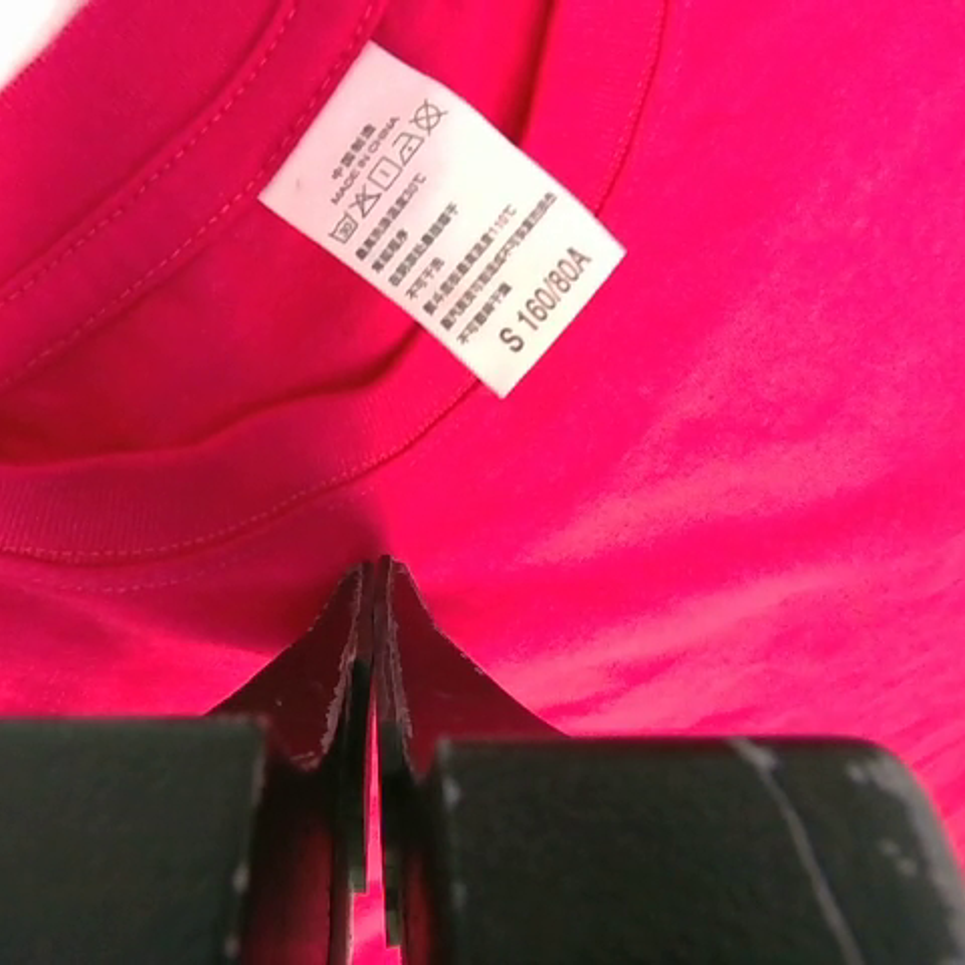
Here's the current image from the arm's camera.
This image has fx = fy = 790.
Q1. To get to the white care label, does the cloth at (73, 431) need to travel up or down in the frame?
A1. Up

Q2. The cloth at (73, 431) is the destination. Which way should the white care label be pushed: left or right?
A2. Left

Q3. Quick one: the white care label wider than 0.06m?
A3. No

